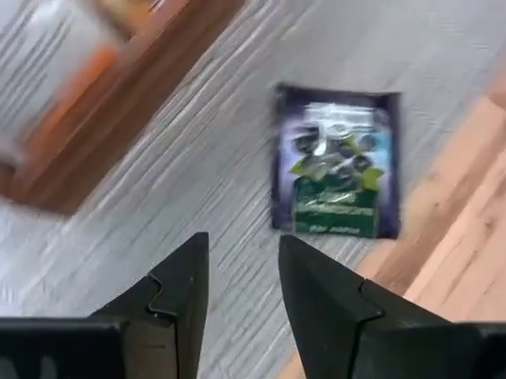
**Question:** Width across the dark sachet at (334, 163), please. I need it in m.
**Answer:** 0.063 m

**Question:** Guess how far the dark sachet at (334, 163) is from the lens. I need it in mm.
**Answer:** 169 mm

